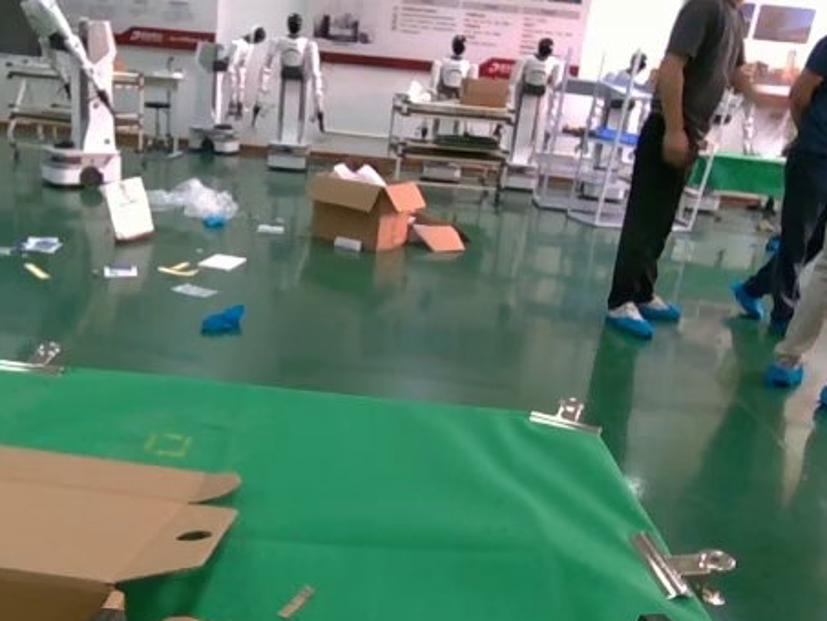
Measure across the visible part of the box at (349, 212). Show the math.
Actual span ≈ 60.1 cm
Edge pixels: (314, 208), (410, 219)
Span in the image = √((410 - 314)² + (219 - 208)²) = 97 px
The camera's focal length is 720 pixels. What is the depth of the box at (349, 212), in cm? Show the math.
Depth = focal length · actual span / span in the image = 720 · 60.1 / 97 = 446.1 cm
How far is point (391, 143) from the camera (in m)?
5.842
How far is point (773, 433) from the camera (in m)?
2.493
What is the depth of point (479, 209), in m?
5.675
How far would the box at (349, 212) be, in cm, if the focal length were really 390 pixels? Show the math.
Depth = focal length · actual span / span in the image = 390 · 60.1 / 97 = 241.6 cm
